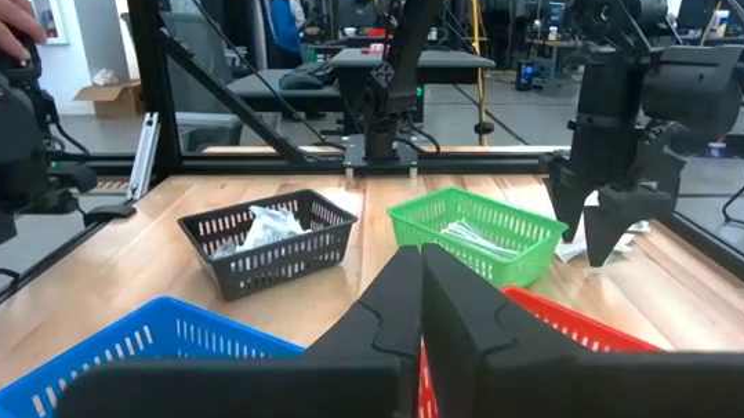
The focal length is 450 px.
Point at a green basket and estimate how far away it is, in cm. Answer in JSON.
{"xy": [516, 229], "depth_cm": 48.2}
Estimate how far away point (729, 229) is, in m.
2.50
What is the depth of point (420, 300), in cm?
7.6
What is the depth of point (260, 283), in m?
0.43
